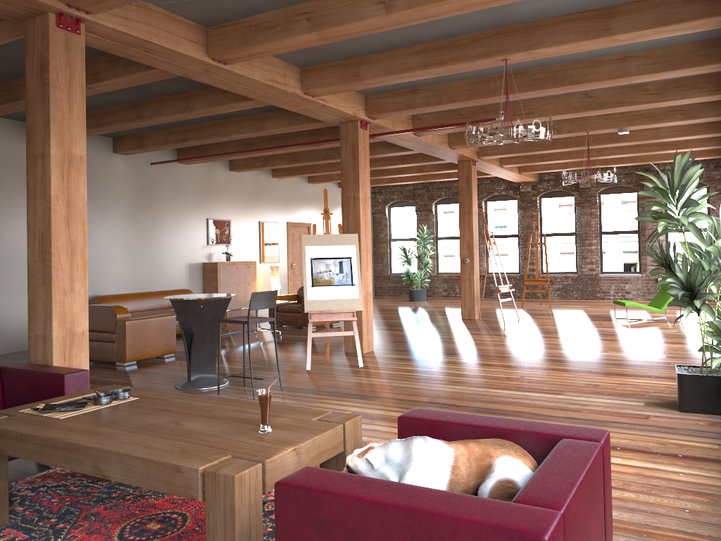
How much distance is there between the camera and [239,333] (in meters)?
9.75

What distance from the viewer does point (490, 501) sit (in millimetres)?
1794

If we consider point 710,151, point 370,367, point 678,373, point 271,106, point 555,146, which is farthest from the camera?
point 710,151

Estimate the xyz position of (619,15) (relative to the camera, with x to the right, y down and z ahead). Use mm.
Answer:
(2200, -1914, 5288)

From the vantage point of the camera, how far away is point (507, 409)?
204 inches

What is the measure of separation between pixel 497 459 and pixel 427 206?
15664 millimetres

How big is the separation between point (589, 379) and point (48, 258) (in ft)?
16.6

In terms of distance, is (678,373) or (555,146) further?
(555,146)

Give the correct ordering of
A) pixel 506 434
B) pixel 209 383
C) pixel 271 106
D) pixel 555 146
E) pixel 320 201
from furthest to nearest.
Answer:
1. pixel 320 201
2. pixel 555 146
3. pixel 271 106
4. pixel 209 383
5. pixel 506 434

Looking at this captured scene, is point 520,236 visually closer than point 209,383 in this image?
No

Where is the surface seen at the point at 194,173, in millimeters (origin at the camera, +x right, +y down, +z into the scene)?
(-3272, -1341, 12307)

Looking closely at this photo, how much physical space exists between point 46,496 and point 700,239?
15.6 feet

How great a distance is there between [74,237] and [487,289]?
1358 cm

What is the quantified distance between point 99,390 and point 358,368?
3.85m

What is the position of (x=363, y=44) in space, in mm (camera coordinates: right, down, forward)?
(31, -1953, 6187)

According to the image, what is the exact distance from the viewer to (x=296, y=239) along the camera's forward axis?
15.3 metres

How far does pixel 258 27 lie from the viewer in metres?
5.35

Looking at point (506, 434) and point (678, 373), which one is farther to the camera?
point (678, 373)

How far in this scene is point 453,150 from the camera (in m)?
10.9

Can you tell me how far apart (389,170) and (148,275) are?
19.9ft

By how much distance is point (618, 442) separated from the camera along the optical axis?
4.24 metres

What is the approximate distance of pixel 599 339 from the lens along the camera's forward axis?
9015mm

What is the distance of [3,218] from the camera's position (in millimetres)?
8975
